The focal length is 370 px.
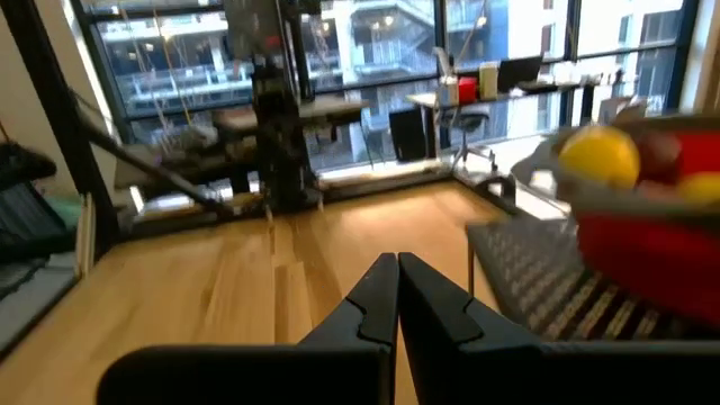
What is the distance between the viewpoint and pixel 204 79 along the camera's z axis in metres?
3.42

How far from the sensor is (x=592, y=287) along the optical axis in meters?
0.23

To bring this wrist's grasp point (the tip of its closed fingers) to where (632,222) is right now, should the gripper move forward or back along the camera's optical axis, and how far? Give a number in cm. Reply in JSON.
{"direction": "forward", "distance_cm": 6.0}

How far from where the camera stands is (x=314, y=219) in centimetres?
72.6

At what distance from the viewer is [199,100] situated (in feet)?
11.34

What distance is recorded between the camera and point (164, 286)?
550 mm

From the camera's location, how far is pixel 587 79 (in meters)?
2.66

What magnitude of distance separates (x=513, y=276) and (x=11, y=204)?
10.936 feet

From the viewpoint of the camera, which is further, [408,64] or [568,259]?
[408,64]

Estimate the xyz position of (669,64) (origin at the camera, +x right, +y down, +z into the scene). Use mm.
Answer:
(3663, -1689, 4367)

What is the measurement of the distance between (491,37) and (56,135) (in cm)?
399.6

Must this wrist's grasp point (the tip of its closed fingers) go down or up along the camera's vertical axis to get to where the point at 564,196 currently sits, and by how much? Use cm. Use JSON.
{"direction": "up", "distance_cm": 2.2}

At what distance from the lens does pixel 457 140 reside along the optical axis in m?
3.68

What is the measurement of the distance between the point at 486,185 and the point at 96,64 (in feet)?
12.10

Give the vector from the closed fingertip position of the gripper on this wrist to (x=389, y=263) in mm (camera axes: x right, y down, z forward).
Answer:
(-5, -3, -13)

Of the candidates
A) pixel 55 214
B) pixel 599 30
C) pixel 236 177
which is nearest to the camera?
pixel 236 177

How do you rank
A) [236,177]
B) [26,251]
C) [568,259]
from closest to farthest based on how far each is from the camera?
[568,259], [26,251], [236,177]

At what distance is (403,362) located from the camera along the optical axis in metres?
0.36

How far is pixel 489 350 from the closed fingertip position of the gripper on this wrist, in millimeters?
61

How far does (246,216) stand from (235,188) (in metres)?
0.31

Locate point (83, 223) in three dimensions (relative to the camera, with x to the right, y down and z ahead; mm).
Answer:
(-509, 34, 647)

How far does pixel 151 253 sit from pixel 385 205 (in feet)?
1.48

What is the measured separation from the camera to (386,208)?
74.2 centimetres

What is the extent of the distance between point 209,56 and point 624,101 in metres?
4.53

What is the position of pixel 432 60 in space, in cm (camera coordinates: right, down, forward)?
(66.9, -147.6, 373.2)

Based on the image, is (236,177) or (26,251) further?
(236,177)

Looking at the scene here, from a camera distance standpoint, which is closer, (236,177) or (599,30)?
(236,177)
